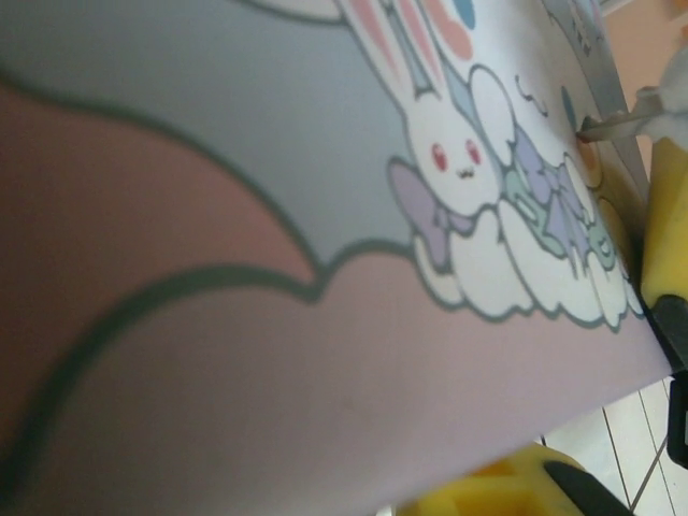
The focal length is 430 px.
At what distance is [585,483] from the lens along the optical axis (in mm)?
59

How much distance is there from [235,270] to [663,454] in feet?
1.447

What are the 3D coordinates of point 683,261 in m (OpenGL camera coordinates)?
(0.051, 0.000, -0.063)

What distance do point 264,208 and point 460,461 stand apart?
1.30 inches

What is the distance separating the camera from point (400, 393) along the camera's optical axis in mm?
42

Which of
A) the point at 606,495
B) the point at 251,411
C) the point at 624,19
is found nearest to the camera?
the point at 251,411

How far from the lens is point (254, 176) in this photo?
3.8cm

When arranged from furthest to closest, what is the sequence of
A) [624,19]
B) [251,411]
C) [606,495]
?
[624,19] > [606,495] > [251,411]

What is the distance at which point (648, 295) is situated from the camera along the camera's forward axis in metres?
0.071

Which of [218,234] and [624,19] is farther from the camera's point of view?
[624,19]

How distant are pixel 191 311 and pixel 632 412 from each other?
0.376 metres

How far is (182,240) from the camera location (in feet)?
0.112

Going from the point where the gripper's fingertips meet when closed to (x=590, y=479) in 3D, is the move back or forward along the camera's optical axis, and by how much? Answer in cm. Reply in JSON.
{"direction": "back", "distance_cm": 3.5}

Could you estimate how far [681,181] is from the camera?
6.2cm

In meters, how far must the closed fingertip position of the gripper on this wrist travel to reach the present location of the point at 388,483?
0.056

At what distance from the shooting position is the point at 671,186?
2.52 inches

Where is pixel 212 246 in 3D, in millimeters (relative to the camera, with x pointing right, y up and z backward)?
(-11, 1, -35)

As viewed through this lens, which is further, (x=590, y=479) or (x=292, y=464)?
(x=590, y=479)

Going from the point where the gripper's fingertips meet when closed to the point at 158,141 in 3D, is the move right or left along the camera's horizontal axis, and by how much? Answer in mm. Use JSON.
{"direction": "left", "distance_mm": 16}

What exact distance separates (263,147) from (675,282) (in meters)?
0.067

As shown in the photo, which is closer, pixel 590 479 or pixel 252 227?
pixel 252 227

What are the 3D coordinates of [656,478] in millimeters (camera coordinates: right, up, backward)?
(234, -162, -313)

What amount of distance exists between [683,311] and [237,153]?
0.074 meters

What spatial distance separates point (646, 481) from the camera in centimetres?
29.6

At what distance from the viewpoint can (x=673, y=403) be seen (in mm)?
118

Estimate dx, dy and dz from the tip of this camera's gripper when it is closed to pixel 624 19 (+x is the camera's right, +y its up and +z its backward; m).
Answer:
(0.375, 0.355, -0.468)
